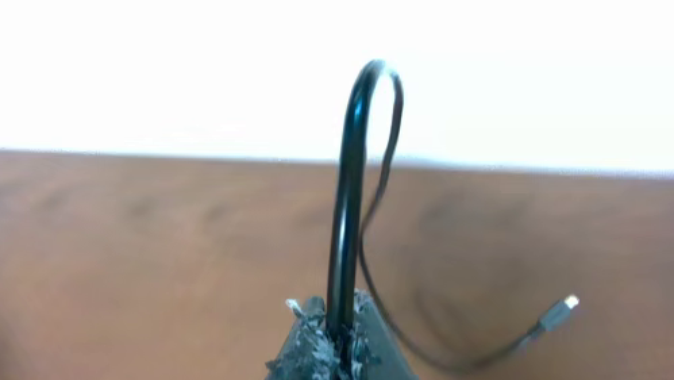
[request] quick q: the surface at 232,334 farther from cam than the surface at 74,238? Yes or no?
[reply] no
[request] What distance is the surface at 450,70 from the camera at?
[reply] approximately 43.7 cm
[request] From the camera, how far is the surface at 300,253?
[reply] approximately 46.3 cm
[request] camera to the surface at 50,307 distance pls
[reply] approximately 42.6 cm
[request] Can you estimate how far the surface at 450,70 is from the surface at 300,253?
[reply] approximately 24.1 cm
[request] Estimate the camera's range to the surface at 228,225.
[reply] approximately 48.9 cm
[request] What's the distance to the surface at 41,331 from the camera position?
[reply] approximately 40.9 cm
